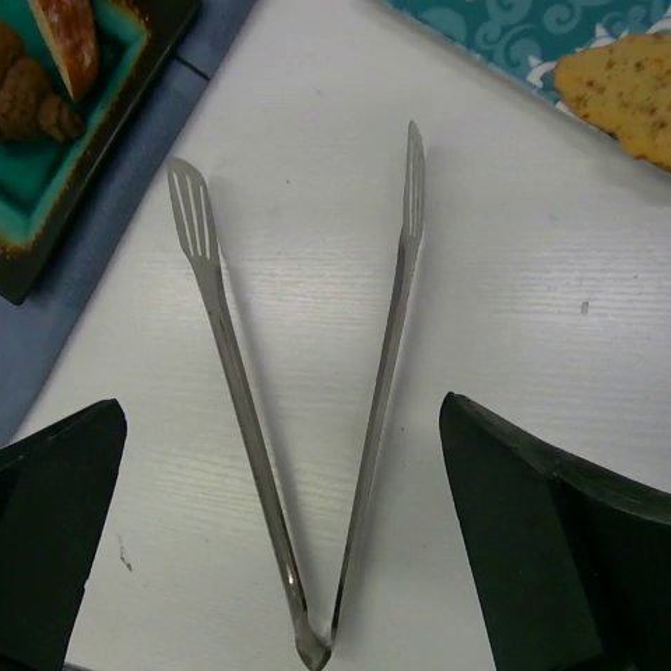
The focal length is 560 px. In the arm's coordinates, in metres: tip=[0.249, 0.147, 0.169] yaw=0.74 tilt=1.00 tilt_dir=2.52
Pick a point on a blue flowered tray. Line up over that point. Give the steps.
Blue flowered tray: pixel (519, 35)
Spot straight below the gripper: (378, 400)
Gap right in the picture ~ 0.076 m
Gap up in the picture ~ 0.177 m
Picture right, in the arm's axes = (cos(yaw), sin(yaw)) = (cos(0.74), sin(0.74)) = (0.738, 0.674)
Picture up, in the arm's axes = (-sin(yaw), cos(yaw)) = (-0.674, 0.738)
Move = gap right * picture right + gap up * picture up = 0.076 * (0.738, 0.674) + 0.177 * (-0.674, 0.738) = (-0.063, 0.182) m
Goal = tip + move = (0.249, 0.147) + (-0.063, 0.182) = (0.186, 0.329) m
Distance to move = sqrt((-0.063)**2 + 0.182**2) = 0.193 m
Lined up to begin with (within 0.02 m)? 0.193 >= 0.02, so no
